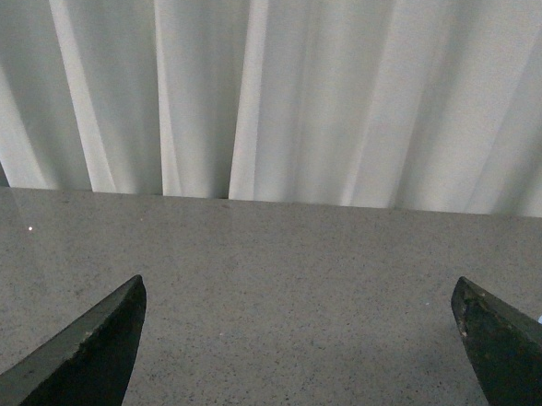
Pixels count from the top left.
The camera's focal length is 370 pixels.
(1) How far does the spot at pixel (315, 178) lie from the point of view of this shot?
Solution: Maybe 66.7 centimetres.
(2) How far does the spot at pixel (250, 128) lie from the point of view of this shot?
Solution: Maybe 58.4 centimetres.
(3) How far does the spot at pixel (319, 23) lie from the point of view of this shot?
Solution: Maybe 52.6 centimetres.
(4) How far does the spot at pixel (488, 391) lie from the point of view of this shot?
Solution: Maybe 8.6 centimetres.
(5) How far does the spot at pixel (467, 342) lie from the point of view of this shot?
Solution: Maybe 9.3 centimetres.
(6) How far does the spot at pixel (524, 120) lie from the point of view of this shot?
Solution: Maybe 58.2 centimetres.
